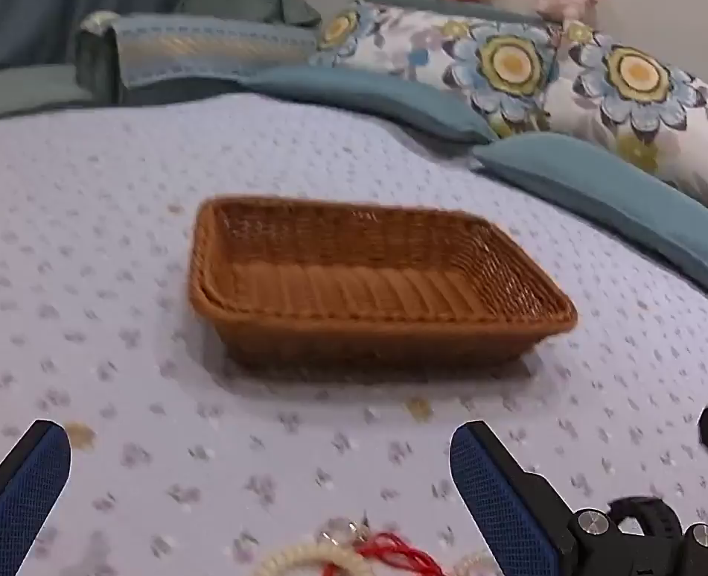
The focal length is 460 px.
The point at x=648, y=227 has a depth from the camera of 67 centimetres.
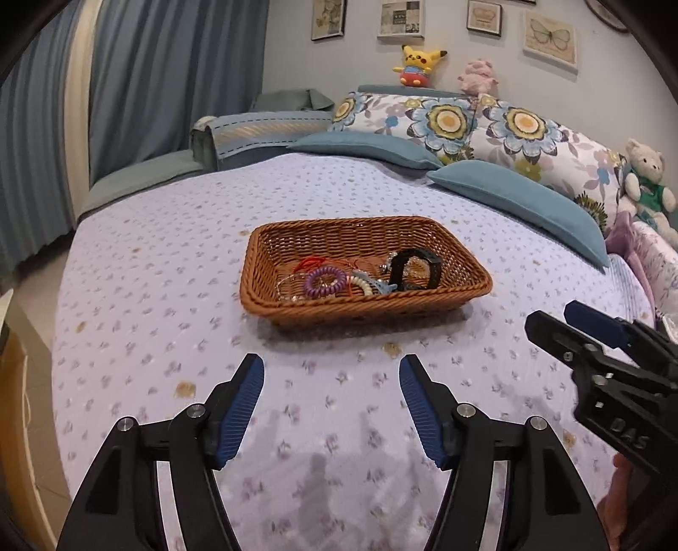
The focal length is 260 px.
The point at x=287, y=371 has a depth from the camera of 24 centimetres.
